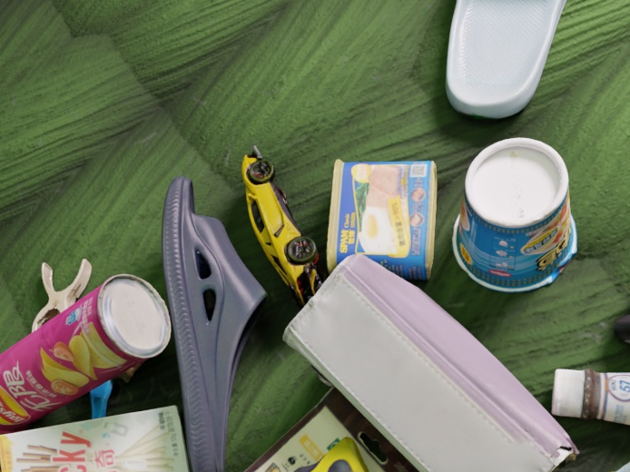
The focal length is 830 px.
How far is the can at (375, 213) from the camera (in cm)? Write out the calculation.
Opposite edges: (412, 160), (412, 280)
Real span ≈ 10.1 cm
Span in the image = 280 - 160 = 120 px
Depth = focal length × real span / span in the image = 830 × 10.1 / 120 = 69.9 cm
